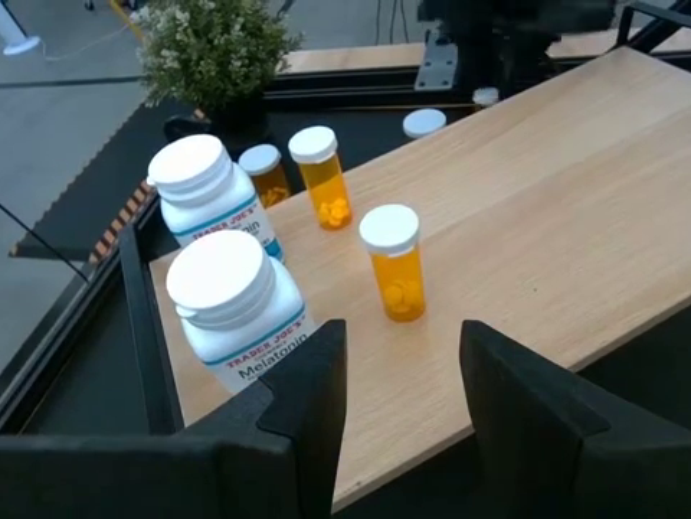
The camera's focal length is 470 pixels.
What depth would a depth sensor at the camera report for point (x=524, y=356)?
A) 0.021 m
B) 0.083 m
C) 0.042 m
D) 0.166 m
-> B
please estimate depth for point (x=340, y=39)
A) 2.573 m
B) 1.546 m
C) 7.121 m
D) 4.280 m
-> A
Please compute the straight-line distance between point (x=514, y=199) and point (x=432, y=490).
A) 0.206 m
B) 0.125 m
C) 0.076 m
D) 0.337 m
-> A
